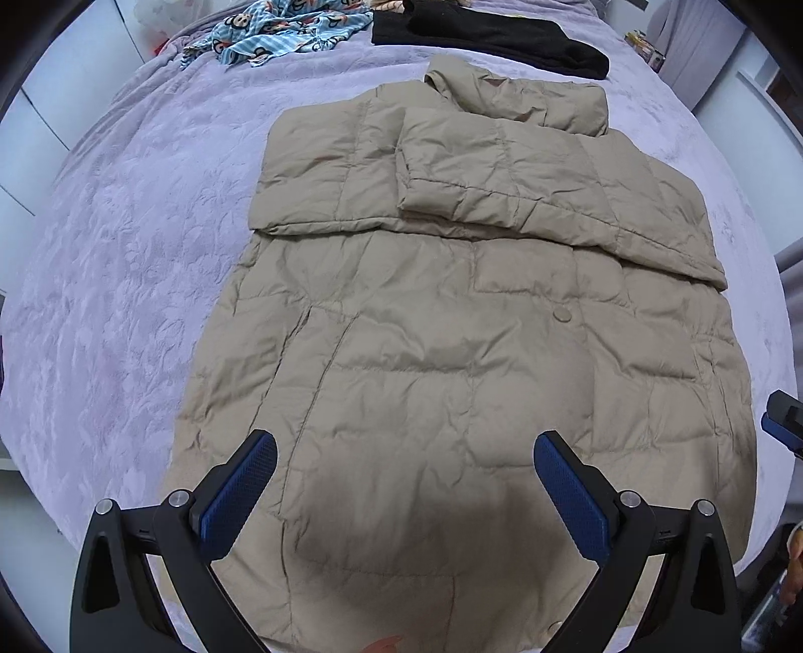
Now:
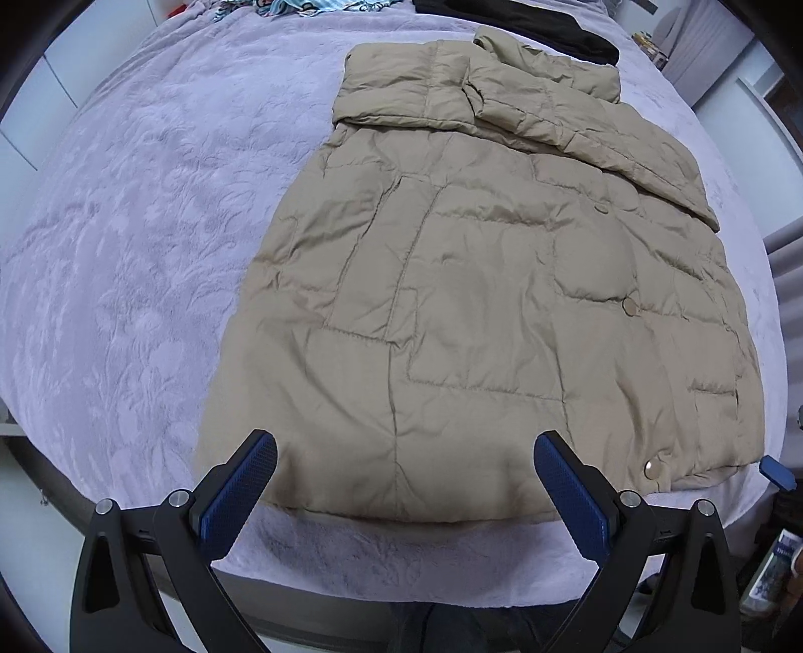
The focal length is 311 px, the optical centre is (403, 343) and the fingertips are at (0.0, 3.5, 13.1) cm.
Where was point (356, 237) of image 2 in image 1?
[260, 396]
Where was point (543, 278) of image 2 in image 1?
[451, 445]
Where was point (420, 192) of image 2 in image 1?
[325, 332]
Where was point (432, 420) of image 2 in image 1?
[316, 589]
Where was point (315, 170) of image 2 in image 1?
[227, 305]
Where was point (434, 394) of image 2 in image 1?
[318, 570]
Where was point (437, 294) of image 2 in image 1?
[324, 475]
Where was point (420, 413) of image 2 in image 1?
[306, 584]
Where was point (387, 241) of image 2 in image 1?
[283, 409]
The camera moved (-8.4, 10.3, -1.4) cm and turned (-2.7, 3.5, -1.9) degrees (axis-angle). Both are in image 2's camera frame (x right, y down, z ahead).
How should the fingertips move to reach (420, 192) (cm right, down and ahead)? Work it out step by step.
Match in image 1: (325, 332)
Lens distortion: too large to triangulate
Depth ≈ 23.2 cm
Right of the camera ≈ 1.4 cm
Down from the camera ≈ -12.3 cm
Offset = (right, down, depth) − fingertips = (1.4, -12.3, 23.2) − (0.0, 3.5, 13.1) = (1.4, -15.8, 10.1) cm
Is that point where the fingertips would close? no
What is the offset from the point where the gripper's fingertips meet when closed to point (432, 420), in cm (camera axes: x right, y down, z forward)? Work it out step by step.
Match in image 1: (316, 589)
Lens distortion: too large to triangulate
Depth ≈ 16.1 cm
Right of the camera = (x − centre x) × depth ÷ focal length = (432 − 403) × 16.1 ÷ 311 = 1.5 cm
Down from the camera = (y − centre y) × depth ÷ focal length = (420 − 343) × 16.1 ÷ 311 = 4.0 cm
Offset = (right, down, depth) − fingertips = (1.5, 4.0, 16.1) − (0.0, 3.5, 13.1) = (1.5, 0.5, 3.0) cm
Is that point where the fingertips would close? no
